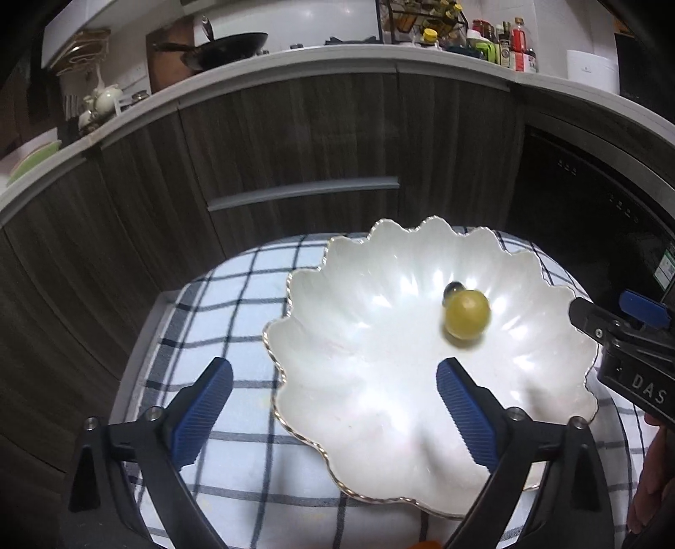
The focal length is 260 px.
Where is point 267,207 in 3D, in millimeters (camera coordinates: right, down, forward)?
(-199, -239, 737)

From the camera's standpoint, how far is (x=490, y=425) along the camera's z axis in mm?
61

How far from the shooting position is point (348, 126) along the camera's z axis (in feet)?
1.920

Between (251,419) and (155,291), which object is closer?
(251,419)

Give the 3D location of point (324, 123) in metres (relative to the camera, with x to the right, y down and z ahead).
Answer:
(-0.026, -0.427, 0.578)

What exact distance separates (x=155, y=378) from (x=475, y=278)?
1.224 ft

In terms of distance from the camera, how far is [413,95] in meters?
0.518

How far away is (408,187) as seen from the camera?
71.3 cm

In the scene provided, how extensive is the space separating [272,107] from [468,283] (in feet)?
2.014

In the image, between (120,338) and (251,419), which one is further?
(120,338)

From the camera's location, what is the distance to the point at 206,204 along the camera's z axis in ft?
2.337

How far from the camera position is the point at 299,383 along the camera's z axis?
0.180m

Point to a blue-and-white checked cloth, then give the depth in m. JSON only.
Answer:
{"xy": [236, 295], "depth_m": 0.311}

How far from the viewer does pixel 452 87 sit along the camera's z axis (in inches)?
19.23

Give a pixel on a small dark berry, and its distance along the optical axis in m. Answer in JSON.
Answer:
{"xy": [451, 289], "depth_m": 0.230}

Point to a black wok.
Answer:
(230, 46)

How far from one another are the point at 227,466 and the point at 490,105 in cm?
93.0

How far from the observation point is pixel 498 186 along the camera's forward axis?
2.266ft

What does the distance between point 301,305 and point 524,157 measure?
0.804 meters

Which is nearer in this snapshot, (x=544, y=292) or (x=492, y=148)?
(x=544, y=292)
